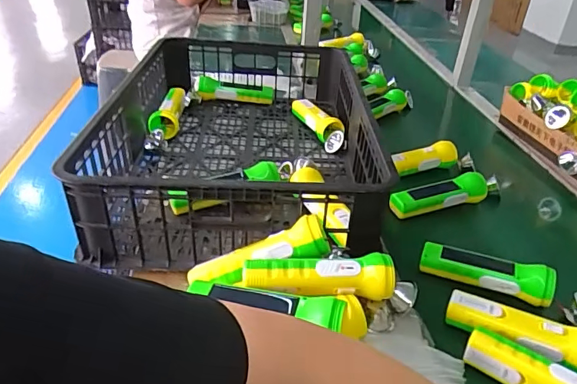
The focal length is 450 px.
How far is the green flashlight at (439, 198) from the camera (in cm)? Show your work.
Edge pixels: (389, 205), (487, 184)
Real size ≈ 16.5 cm
Apparent size = √((487 − 389)² + (205 − 184)²) = 100 px
Distance = focal length × real size ÷ apparent size = 450 × 16.5 ÷ 100 = 74.2 cm
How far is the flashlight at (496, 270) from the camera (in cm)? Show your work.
Edge pixels: (421, 250), (555, 290)
Real size ≈ 18.3 cm
Apparent size = √((555 − 421)² + (290 − 250)²) = 140 px
Distance = focal length × real size ÷ apparent size = 450 × 18.3 ÷ 140 = 58.8 cm
